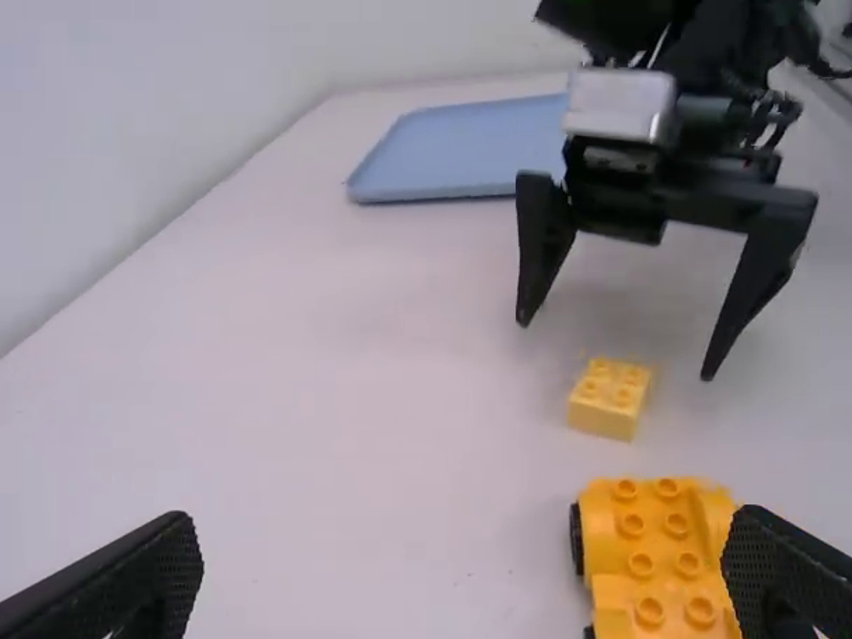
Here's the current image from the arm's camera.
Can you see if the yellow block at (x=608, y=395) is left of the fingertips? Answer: Nope
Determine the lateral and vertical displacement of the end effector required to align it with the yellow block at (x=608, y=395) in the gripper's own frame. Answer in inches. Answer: right: 2.8, then down: 2.7
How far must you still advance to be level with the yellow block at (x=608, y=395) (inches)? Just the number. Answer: 6.2
